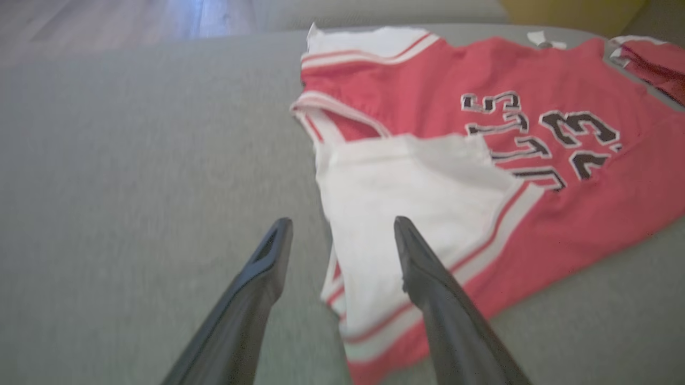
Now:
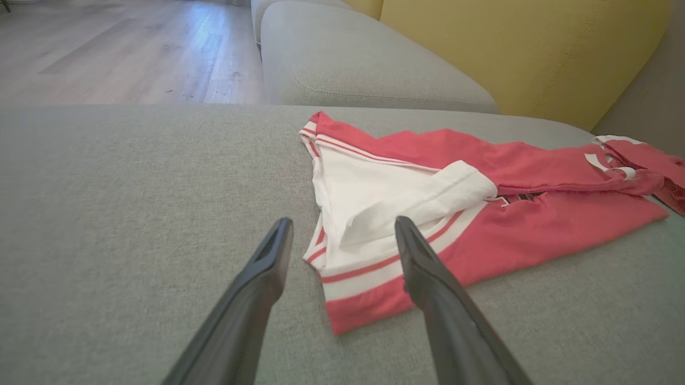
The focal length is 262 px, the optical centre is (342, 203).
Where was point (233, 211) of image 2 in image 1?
[231, 128]
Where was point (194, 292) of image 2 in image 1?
[203, 195]
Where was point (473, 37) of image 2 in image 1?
out of view
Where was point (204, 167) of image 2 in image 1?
[198, 92]
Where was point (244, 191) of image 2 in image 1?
[239, 110]
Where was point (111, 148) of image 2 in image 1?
[109, 85]
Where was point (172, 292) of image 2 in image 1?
[184, 196]
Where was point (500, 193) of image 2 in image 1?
moved
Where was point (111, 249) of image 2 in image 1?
[124, 167]
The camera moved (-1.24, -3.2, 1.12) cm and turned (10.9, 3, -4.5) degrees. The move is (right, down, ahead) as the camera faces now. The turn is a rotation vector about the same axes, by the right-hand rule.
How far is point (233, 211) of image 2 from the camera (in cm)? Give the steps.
In image 1: (231, 128)
Lens distortion: small
Corrected for the turn = (231, 128) rotated by (-10.9, -3, 4.5) degrees = (223, 170)
Disparity in y = 170 − 211 = -41 px
Pixels from centre = 170 − 203 = -33 px
Depth = (focal length × move down − pixels from centre × move ahead) / disparity = (262 × (-3.2) − (-33) × 1.12) / (-41) = (-838.4 − (-36.96)) / (-41) = -801.44 / (-41) = 19.5 cm
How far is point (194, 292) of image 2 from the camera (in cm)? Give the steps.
In image 1: (203, 195)
Lens distortion: small
Corrected for the turn = (203, 195) rotated by (-10.9, -3, 4.5) degrees = (183, 234)
Disparity in y = 234 − 292 = -58 px
Pixels from centre = 234 − 203 = 31 px
Depth = (focal length × move down − pixels from centre × move ahead) / disparity = (262 × (-3.2) − 31 × 1.12) / (-58) = (-838.4 − 34.72) / (-58) = -873.12 / (-58) = 15.1 cm
